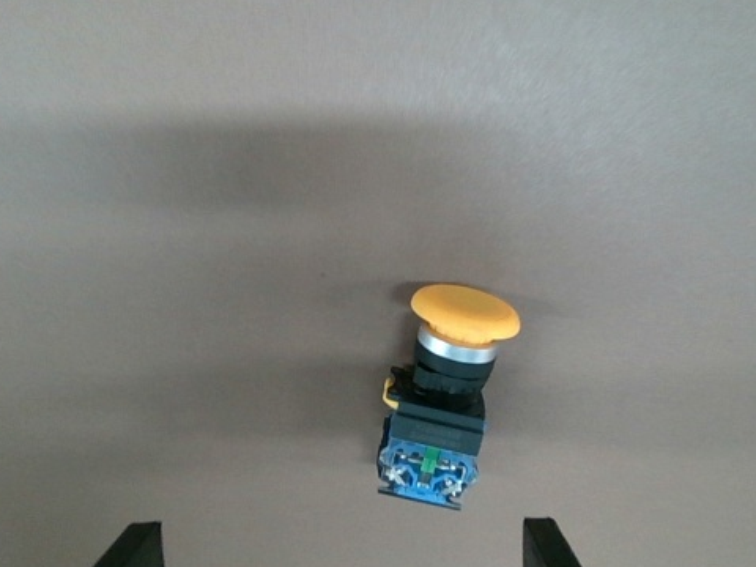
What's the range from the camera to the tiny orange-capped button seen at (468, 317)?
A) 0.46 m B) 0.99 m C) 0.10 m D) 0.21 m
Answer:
D
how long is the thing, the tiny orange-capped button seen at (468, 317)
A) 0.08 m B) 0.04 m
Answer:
B
